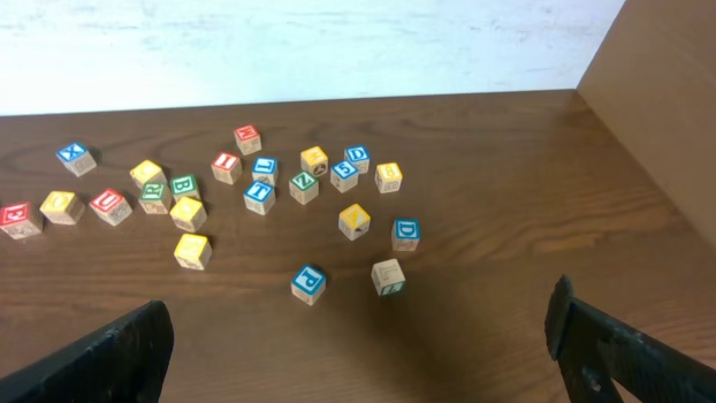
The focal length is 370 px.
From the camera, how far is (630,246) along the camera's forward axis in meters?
0.533

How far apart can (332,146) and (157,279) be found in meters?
0.311

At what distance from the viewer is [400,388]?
39.3cm

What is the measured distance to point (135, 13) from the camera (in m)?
0.498

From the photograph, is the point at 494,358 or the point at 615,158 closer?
the point at 494,358

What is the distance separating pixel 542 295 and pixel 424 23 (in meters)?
0.436

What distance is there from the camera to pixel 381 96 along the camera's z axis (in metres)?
0.686

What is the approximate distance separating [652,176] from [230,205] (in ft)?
2.232

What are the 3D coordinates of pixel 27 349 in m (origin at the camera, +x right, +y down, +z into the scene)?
(-0.344, 0.154, 0.384)

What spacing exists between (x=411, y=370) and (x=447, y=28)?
509 millimetres

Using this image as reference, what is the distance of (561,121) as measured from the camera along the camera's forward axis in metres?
0.695

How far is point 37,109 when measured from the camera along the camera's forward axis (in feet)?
1.910

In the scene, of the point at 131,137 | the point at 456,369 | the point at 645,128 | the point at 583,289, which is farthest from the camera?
the point at 645,128

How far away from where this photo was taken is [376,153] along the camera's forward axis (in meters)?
0.600

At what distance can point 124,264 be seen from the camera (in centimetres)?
44.9

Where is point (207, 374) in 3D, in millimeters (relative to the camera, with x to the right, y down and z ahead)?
(-156, 180, 385)

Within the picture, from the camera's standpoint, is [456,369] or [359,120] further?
[359,120]

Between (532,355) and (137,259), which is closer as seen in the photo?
(532,355)

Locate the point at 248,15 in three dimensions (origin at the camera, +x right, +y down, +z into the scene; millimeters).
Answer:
(-157, -266, 529)

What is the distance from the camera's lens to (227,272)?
1.492 feet

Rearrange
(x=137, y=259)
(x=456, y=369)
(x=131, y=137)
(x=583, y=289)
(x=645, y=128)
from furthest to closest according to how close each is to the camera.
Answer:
(x=645, y=128) → (x=131, y=137) → (x=583, y=289) → (x=137, y=259) → (x=456, y=369)

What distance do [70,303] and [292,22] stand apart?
1.514 feet

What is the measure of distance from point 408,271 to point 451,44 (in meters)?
0.395
